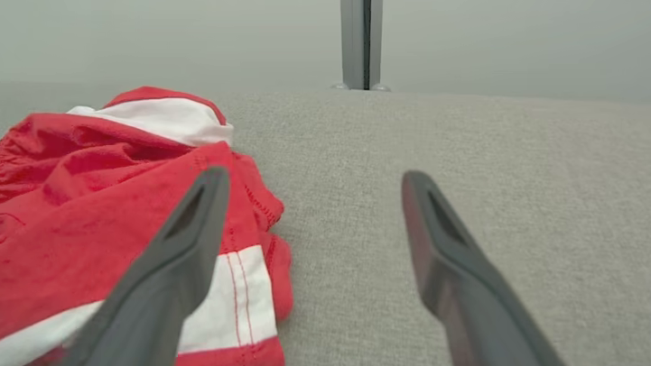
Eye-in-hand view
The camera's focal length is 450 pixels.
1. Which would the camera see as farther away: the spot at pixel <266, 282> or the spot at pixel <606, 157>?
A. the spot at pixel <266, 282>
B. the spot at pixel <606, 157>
B
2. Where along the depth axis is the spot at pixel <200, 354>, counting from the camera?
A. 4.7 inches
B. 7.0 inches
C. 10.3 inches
B
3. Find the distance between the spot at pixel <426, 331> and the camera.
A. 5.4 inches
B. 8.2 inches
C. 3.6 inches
B
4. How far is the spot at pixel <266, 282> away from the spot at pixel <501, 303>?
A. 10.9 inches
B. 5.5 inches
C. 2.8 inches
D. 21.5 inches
B
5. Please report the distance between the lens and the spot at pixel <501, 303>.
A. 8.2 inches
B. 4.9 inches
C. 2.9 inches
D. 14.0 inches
C
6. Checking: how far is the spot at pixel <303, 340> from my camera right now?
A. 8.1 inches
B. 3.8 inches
A
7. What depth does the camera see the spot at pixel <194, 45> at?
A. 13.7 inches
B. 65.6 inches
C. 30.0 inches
C
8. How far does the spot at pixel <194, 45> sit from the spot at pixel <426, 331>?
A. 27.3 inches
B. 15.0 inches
A
